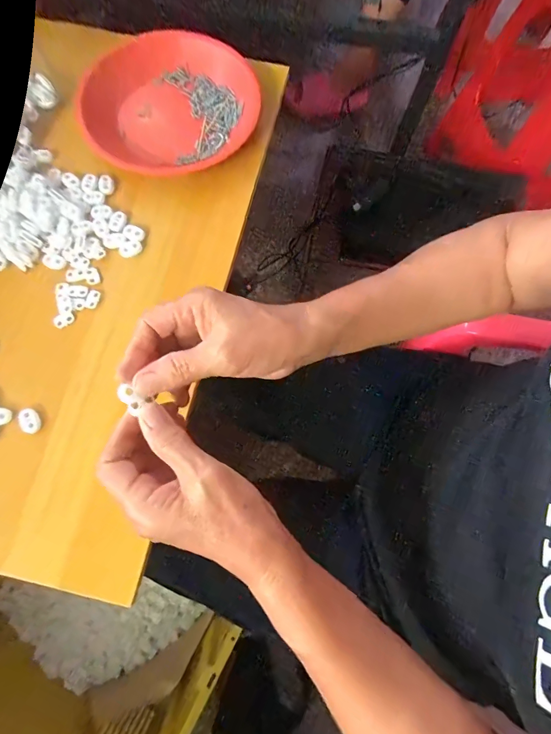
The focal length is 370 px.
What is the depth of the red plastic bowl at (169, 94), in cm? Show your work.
Opposite edges: (78, 102), (261, 102)
Physical size: about 21.2 cm
Size in the image = 261 - 78 = 183 px
Distance = focal length * physical size / size in the image = 370 * 21.2 / 183 = 42.9 cm
